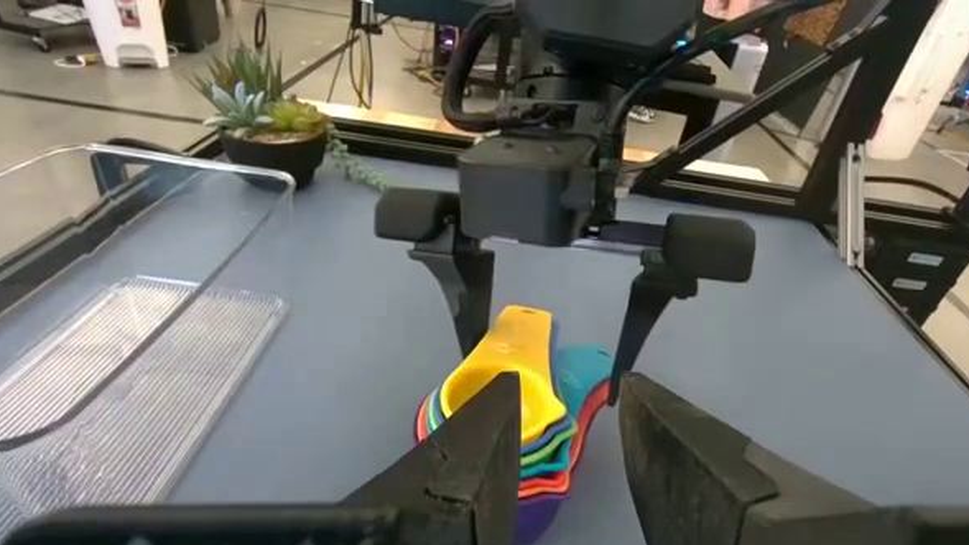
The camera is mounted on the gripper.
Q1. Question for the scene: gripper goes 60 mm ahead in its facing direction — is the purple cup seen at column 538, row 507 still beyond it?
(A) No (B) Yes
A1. (B) Yes

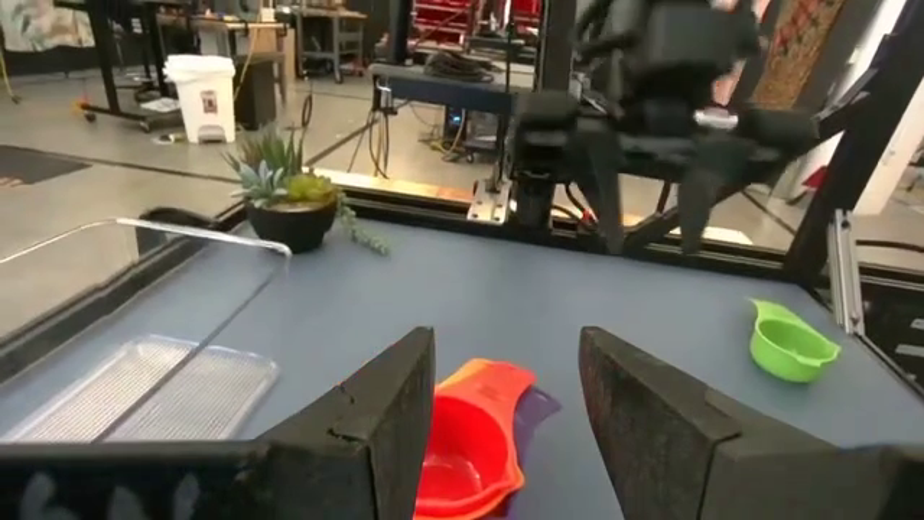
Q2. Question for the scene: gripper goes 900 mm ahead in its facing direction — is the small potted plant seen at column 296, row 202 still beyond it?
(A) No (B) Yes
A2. (A) No

